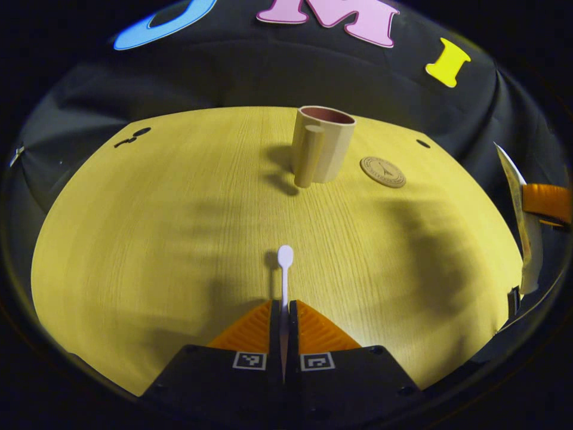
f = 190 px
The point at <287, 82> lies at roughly 393 millimetres from the camera.
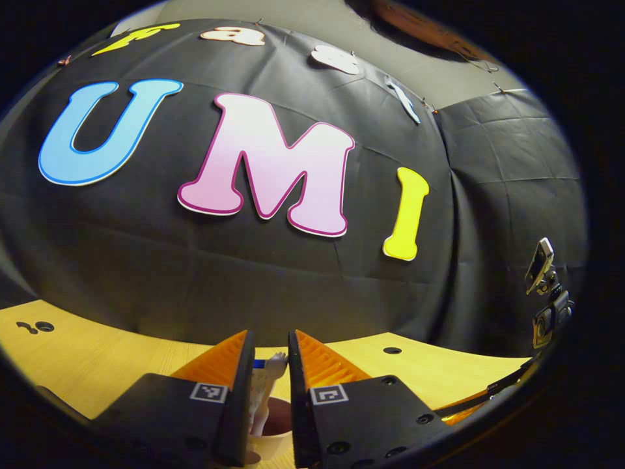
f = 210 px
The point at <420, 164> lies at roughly 632 millimetres from the camera.
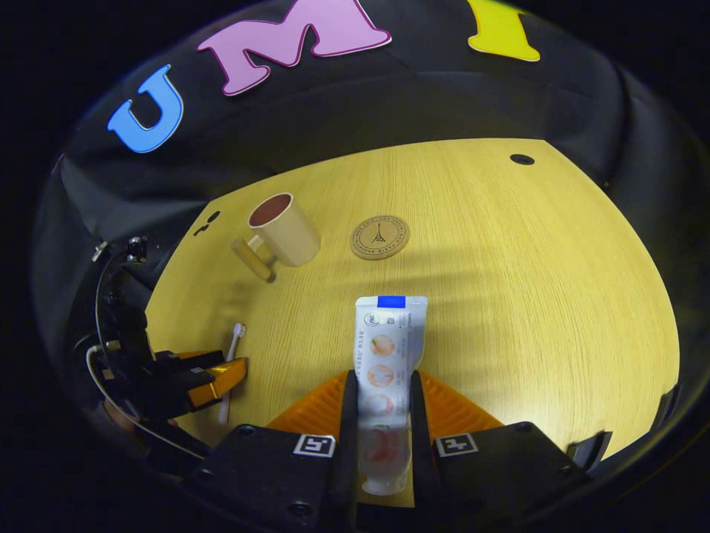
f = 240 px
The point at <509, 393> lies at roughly 160 millimetres from the camera.
